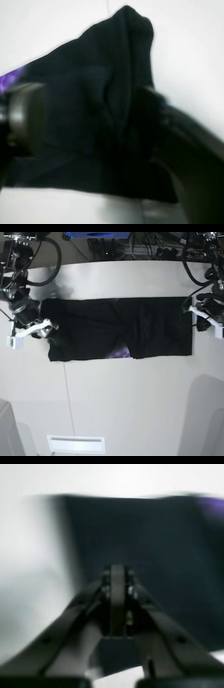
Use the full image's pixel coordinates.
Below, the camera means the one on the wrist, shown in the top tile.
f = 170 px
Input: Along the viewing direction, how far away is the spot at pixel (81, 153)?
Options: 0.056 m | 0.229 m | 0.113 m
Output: 0.229 m
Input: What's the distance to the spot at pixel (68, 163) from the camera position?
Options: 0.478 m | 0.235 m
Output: 0.235 m
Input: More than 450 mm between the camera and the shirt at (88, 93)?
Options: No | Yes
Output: No
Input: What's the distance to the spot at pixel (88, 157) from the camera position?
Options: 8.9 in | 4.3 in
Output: 8.9 in
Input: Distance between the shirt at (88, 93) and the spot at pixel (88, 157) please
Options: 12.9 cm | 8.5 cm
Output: 8.5 cm
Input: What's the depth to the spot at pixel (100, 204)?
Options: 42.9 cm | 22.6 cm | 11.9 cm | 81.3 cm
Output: 22.6 cm
